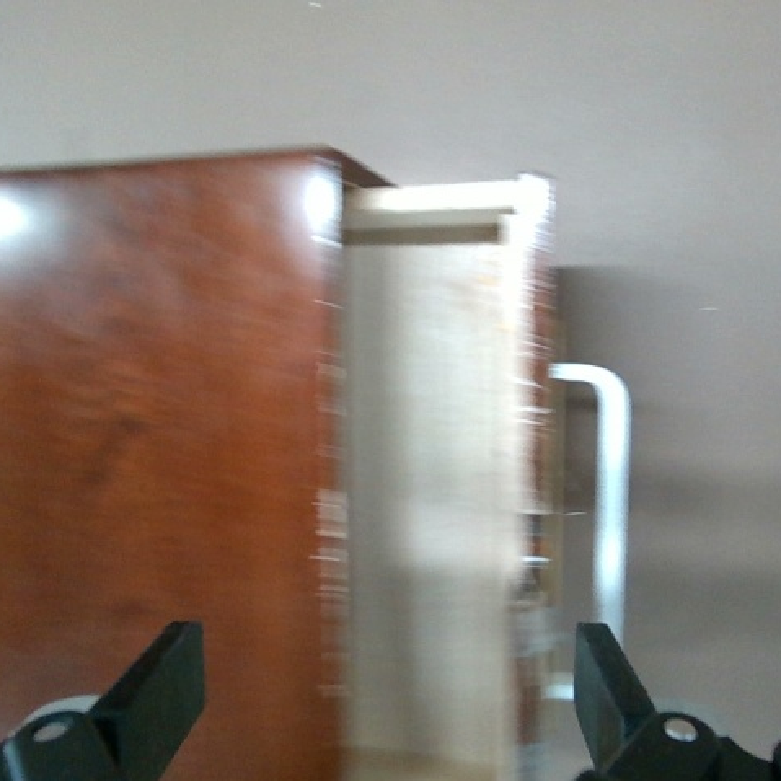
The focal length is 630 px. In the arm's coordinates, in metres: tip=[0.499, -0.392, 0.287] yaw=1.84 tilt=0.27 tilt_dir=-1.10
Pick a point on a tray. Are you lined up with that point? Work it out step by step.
Tray: at (434, 491)
Spot straight below the gripper: (486, 488)
Error right in the image ≈ -0.026 m
Error up in the image ≈ -0.002 m
Image right, in the arm's axes = (cos(yaw), sin(yaw)) = (cos(1.84), sin(1.84)) = (-0.266, 0.964)
Image up, in the arm's axes = (-sin(yaw), cos(yaw)) = (-0.964, -0.266)
Move = error right * image right + error up * image up = -0.026 * (-0.266, 0.964) + (-0.002) * (-0.964, -0.266) = (0.009, -0.025) m
New position = tip + move = (0.499, -0.392) + (0.009, -0.025) = (0.508, -0.417) m
Distance to move = sqrt(0.009^2 + (-0.025)^2) = 0.027 m
Lined up (within 0.02 m)? 0.027 >= 0.02, so no
